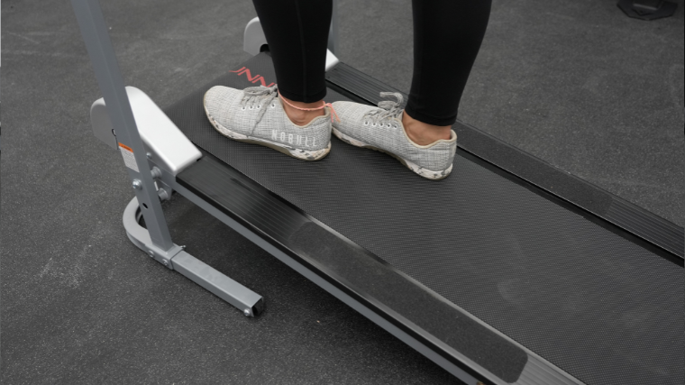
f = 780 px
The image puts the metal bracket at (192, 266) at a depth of 4.8 ft.
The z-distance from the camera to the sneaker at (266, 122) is 4.7 ft.
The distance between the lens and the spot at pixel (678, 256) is 4.6 ft.
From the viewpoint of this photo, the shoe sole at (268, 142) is 4.8 ft away.
